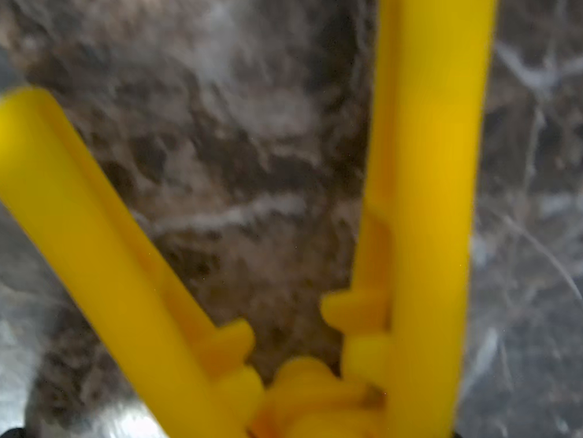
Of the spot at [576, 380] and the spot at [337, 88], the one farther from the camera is the spot at [576, 380].
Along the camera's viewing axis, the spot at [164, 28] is 8cm out.
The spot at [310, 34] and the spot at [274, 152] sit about 2cm from each other.
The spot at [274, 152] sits 8cm from the camera.
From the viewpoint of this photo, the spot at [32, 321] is 8cm away.
